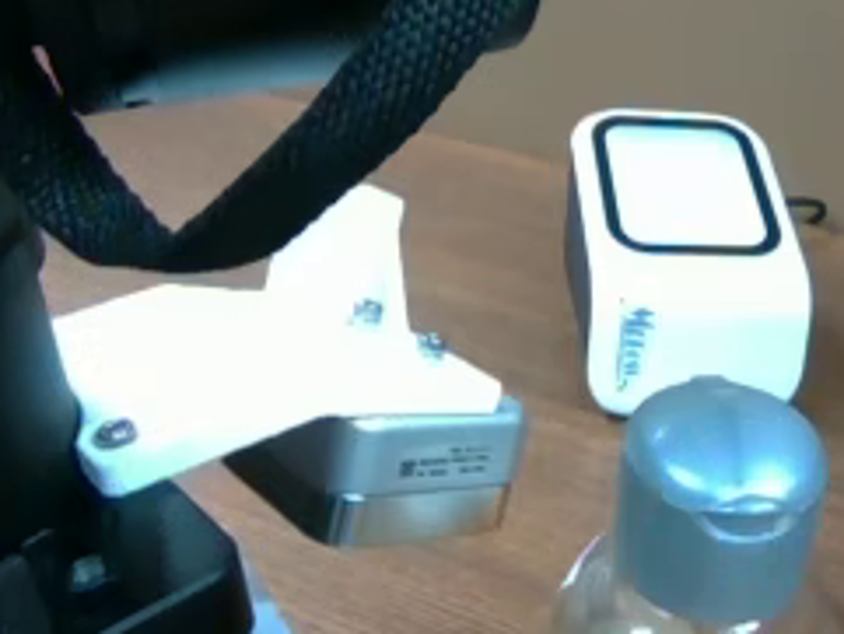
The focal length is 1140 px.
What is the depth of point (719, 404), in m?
0.177
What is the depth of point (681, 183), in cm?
48.1
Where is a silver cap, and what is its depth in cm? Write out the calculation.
Position in the image: (726, 471)
Endpoints: (687, 615), (744, 387)
Apparent size = √((744 - 687)² + (615 - 387)²) = 235 px
True size ≈ 3.5 cm
Distance from the camera = focal length · true size / apparent size = 1140 · 3.5 / 235 = 17.0 cm
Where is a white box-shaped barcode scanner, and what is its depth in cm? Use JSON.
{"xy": [688, 271], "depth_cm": 44.5}
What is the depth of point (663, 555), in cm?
16.8
